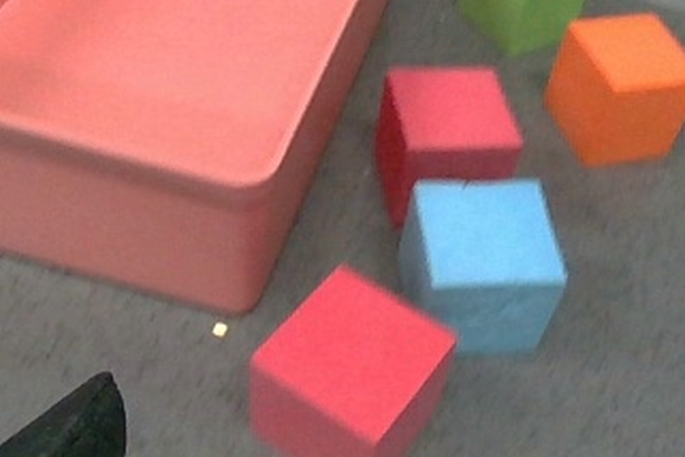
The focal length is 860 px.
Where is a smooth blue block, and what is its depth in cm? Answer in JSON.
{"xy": [479, 257], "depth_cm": 37.0}
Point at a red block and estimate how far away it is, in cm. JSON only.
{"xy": [346, 379], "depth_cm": 31.8}
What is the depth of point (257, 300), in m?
0.400
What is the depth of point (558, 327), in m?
0.426
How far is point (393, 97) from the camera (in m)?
0.430
